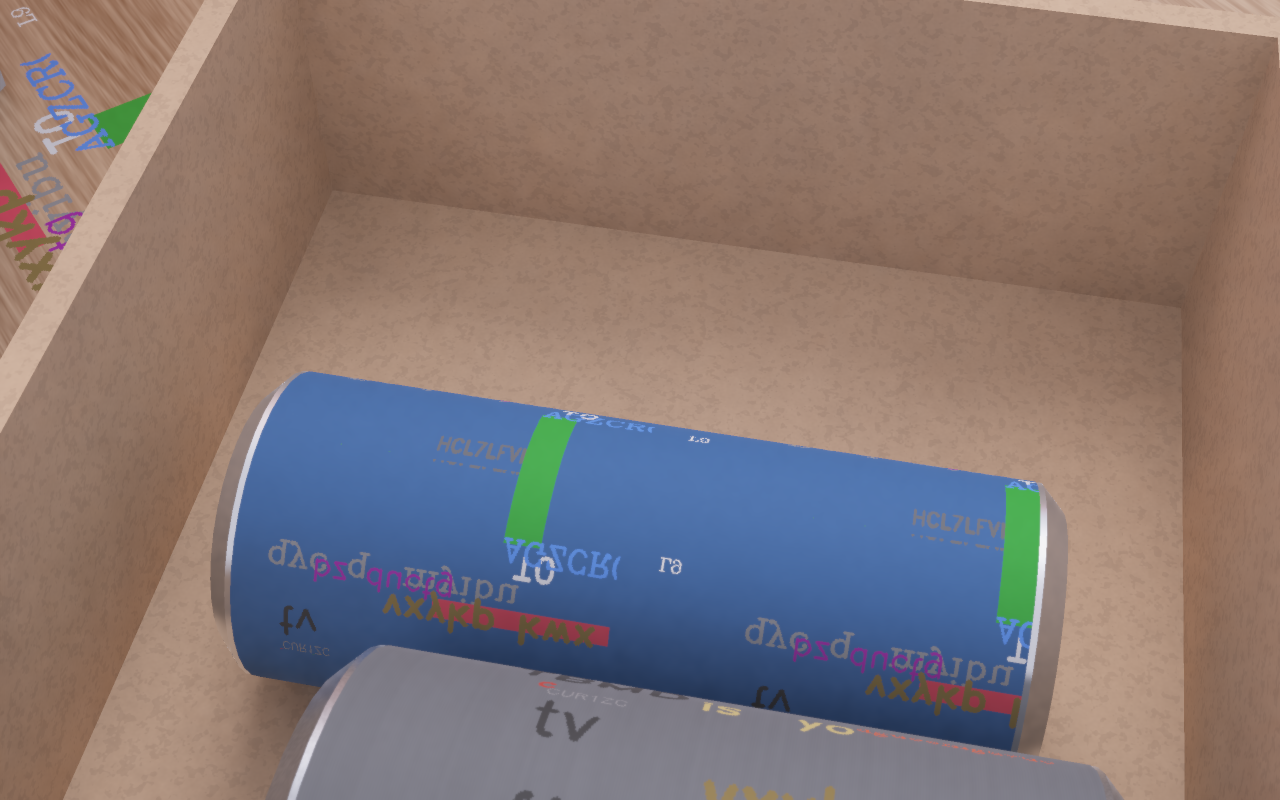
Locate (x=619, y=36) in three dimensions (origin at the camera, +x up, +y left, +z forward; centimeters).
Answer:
(7.2, 0.4, 34.1)

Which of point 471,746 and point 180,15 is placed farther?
point 180,15

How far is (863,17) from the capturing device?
327 millimetres

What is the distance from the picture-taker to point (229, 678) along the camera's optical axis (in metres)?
0.310

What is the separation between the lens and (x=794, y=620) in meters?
0.263

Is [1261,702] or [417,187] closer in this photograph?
[1261,702]

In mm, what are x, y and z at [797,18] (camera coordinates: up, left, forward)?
(73, -30, 330)

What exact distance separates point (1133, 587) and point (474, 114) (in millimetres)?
164

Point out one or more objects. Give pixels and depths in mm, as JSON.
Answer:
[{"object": "can", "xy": [638, 560], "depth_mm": 266}]

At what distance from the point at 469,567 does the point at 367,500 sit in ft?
0.064

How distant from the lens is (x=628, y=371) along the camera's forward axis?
0.357 meters

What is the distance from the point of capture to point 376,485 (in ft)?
0.895

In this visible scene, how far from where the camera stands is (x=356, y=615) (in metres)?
0.273

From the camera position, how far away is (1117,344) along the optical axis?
36.2cm

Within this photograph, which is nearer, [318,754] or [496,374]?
[318,754]

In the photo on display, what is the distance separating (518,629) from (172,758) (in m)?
0.075

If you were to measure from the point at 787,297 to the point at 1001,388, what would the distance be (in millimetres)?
49

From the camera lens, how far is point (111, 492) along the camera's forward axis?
0.296 meters
